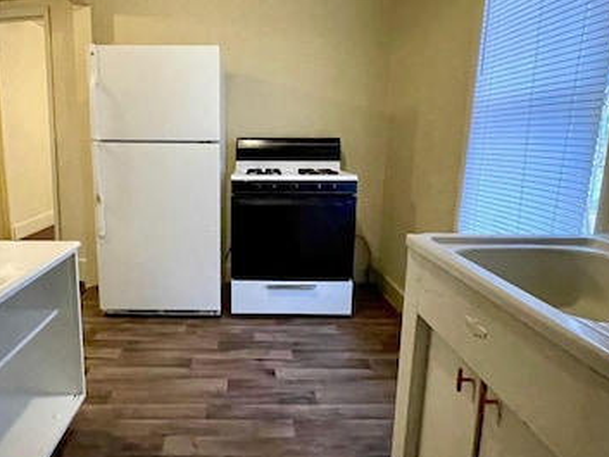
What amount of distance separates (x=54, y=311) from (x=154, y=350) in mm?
983

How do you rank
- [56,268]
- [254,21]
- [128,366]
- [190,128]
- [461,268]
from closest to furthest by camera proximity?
[461,268], [56,268], [128,366], [190,128], [254,21]

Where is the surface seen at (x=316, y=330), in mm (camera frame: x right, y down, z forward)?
(43, 662, 2762)

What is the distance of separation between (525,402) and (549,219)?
3.77 ft

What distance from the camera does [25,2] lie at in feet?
9.57

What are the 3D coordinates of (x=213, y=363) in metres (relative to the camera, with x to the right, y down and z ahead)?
(-0.53, 0.75, 2.26)

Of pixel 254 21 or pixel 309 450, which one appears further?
pixel 254 21

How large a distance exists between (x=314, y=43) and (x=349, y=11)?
34 cm

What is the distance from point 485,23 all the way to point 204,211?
6.07 feet

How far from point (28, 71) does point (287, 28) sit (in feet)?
11.6

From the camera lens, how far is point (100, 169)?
2520 mm

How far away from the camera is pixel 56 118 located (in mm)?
2989

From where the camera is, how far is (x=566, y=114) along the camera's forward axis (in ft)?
5.47

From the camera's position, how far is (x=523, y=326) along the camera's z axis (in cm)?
79

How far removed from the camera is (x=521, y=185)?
191cm

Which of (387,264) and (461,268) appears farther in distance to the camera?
(387,264)

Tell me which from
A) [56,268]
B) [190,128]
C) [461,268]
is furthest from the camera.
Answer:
[190,128]

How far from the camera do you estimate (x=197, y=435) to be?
5.57 feet

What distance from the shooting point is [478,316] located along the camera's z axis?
940 mm

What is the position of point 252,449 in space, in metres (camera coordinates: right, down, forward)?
(-0.23, 0.88, 1.66)

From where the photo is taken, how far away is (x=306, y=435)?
177 cm

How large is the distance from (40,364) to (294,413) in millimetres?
1110

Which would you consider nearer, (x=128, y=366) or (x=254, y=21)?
(x=128, y=366)
